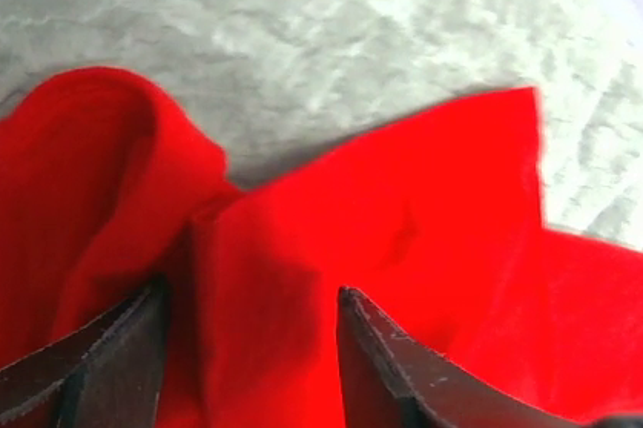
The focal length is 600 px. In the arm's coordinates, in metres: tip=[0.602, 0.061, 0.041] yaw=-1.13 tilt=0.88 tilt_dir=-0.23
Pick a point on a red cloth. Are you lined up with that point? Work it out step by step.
Red cloth: pixel (95, 190)
Going straight down, the gripper lands at: (242, 293)
Error right in the picture ≈ -0.032 m
Error up in the picture ≈ 0.027 m
Picture right, in the arm's axes = (cos(yaw), sin(yaw)) = (cos(-1.13), sin(-1.13)) = (0.427, -0.904)
Picture up, in the arm's axes = (-sin(yaw), cos(yaw)) = (0.904, 0.427)
Move = error right × picture right + error up × picture up = -0.032 × (0.427, -0.904) + 0.027 × (0.904, 0.427) = (0.011, 0.040) m
Target = tip + move = (0.602, 0.061) + (0.011, 0.040) = (0.613, 0.101) m
Length of the move = √(0.011² + 0.040²) = 0.041 m
Lined up (within 0.02 m)? 0.041 ≥ 0.02, so no
